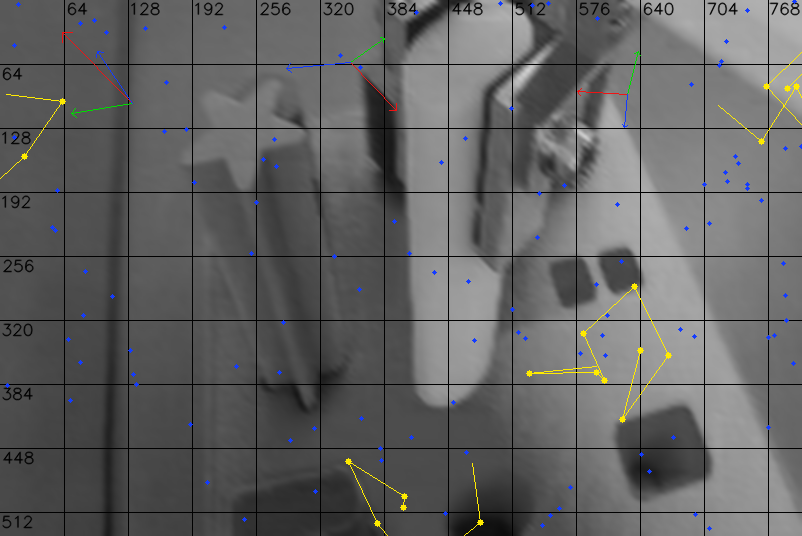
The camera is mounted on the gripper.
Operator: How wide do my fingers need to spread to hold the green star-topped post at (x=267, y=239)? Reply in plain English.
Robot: The green star-topped post at (x=267, y=239) is roughly 3.3 cm across.
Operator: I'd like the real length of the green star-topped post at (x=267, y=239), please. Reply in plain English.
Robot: The span of the green star-topped post at (x=267, y=239) along its longest direction is 10.1 cm.
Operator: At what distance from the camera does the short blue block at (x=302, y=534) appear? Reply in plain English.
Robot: The z-distance from the camera to the short blue block at (x=302, y=534) is 16.1 cm.
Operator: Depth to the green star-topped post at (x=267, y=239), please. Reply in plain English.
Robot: The green star-topped post at (x=267, y=239) appears at a camera distance of 16.8 cm.
